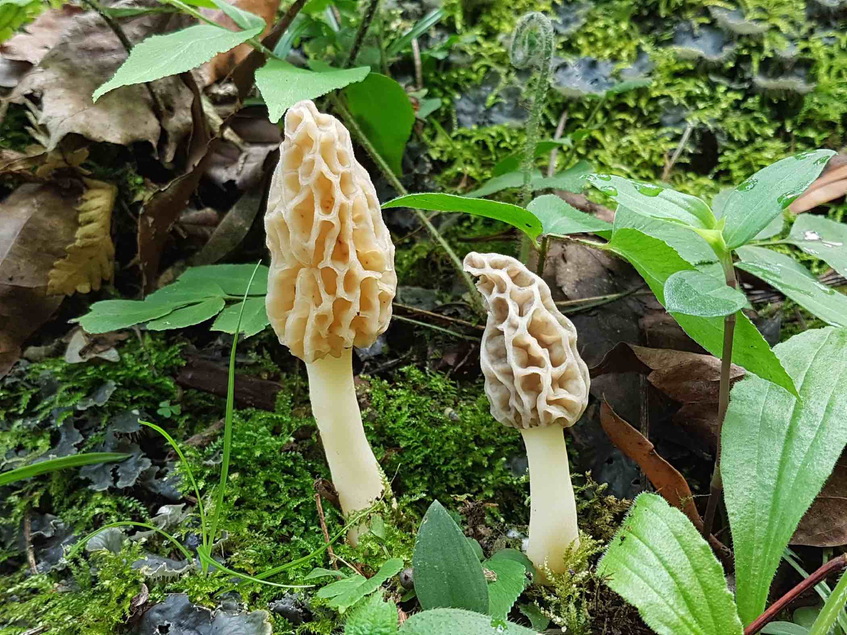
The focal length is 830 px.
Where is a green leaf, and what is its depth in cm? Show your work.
Location: (693, 326)
Edges: (616, 231), (793, 392)
Span in the image = sqrt((793 - 616)^2 + (392 - 231)^2) = 239 px
Actual span: about 5.8 cm
Distance = focal length * actual span / span in the image = 830 * 5.8 / 239 = 20.1 cm
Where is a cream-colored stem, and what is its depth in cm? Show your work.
Location: (343, 434)
Edges: (324, 357), (355, 538)
Span in the image = sqrt((355 - 324)^2 + (538 - 357)^2) = 184 px
Actual span: about 5.0 cm
Distance = focal length * actual span / span in the image = 830 * 5.0 / 184 = 22.6 cm
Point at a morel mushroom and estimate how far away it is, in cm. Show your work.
Location: (329, 284)
Edges: (306, 100), (353, 541)
Span in the image = sqrt((353 - 306)^2 + (541 - 100)^2) = 443 px
Actual span: about 11.5 cm
Distance = focal length * actual span / span in the image = 830 * 11.5 / 443 = 21.5 cm
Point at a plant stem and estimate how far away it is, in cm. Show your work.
Location: (721, 396)
Edges: (708, 536), (731, 254)
Span in the image = sqrt((731 - 708)^2 + (536 - 254)^2) = 283 px
Actual span: about 6.9 cm
Distance = focal length * actual span / span in the image = 830 * 6.9 / 283 = 20.2 cm
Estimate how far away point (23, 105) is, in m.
0.289
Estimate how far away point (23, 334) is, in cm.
27.1
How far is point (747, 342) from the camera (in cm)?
19.2
